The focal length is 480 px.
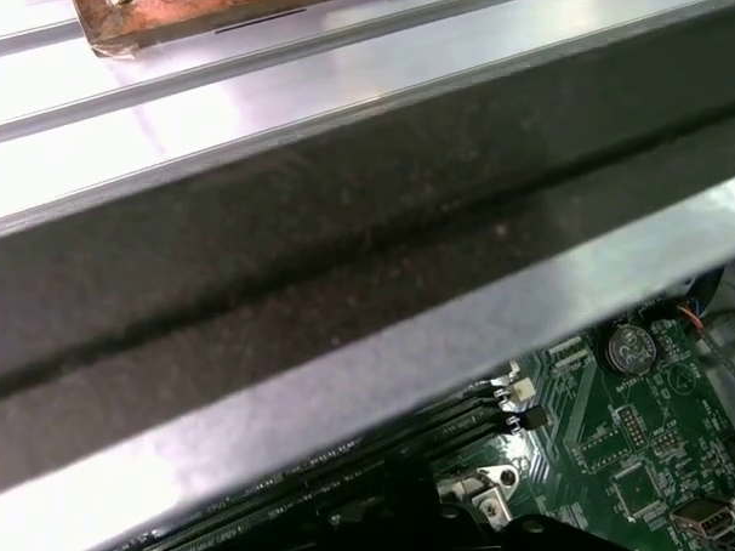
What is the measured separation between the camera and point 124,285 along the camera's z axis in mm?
27

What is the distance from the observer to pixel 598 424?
18.2 centimetres

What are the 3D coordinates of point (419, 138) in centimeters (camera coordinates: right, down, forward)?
(0.3, -0.9, 3.1)

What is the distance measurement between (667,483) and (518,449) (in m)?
0.061

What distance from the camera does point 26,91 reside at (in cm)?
20.7

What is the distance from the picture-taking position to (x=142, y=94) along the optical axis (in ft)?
0.698

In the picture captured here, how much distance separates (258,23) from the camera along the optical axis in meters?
0.226

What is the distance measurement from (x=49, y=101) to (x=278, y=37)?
0.339 feet

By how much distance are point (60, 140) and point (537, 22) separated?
233mm

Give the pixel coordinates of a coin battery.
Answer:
(630, 346)

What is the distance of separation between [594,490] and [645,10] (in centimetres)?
24.6

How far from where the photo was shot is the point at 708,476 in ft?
0.596

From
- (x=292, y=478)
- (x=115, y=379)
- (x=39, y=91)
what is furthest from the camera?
(x=39, y=91)

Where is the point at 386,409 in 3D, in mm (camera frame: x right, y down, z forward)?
(1, 8, 29)

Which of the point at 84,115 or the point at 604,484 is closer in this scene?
the point at 604,484

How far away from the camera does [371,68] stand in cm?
22.9

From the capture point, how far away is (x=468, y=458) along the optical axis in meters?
0.172

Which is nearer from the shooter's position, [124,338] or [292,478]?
[124,338]
